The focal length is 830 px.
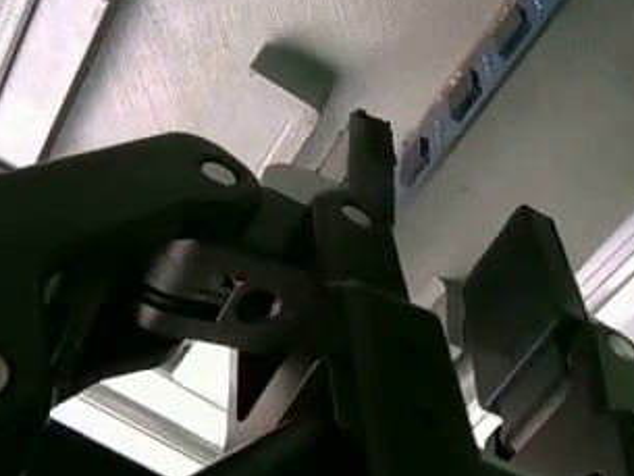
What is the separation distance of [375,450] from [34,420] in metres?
0.03

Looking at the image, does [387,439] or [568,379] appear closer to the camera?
[387,439]

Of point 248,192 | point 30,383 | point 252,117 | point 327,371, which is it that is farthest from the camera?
point 252,117

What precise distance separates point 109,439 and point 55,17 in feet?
0.44

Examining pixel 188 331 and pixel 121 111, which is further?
pixel 121 111

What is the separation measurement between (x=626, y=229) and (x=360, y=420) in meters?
0.13

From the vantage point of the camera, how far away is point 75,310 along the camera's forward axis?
8.9 cm

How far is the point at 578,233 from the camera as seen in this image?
0.626 feet

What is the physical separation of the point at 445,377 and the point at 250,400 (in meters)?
0.03

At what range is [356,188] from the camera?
0.13m

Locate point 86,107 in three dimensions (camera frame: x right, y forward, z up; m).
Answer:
(-0.052, 0.192, 0.030)

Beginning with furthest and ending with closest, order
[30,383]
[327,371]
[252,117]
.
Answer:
[252,117], [327,371], [30,383]

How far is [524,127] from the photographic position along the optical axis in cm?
18.0

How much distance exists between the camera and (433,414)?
0.09 m

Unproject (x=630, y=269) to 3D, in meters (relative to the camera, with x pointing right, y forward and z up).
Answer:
(0.077, 0.198, -0.008)

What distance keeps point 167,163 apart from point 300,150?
0.257ft

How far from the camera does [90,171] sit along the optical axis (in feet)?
0.34

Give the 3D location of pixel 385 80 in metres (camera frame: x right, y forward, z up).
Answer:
(0.015, 0.179, 0.034)

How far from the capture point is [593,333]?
4.72 inches

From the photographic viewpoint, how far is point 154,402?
0.24 metres

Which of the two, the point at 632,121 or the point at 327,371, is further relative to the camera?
the point at 632,121

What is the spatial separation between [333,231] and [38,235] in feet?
0.13

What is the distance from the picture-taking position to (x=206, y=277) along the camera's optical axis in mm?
111
